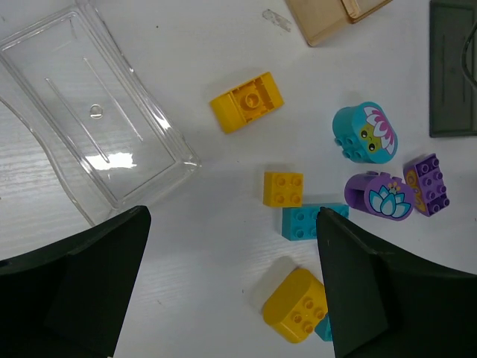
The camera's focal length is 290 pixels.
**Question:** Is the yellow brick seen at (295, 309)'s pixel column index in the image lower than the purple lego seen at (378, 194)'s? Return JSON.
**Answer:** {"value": "yes"}

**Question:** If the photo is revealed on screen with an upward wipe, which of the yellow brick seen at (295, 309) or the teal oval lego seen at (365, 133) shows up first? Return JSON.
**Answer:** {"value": "the yellow brick"}

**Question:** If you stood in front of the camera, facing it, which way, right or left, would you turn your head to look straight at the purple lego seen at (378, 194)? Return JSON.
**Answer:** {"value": "left"}

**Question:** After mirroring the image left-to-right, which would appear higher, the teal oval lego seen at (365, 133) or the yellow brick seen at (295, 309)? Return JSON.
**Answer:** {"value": "the teal oval lego"}

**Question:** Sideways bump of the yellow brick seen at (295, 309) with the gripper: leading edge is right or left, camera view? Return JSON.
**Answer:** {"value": "right"}

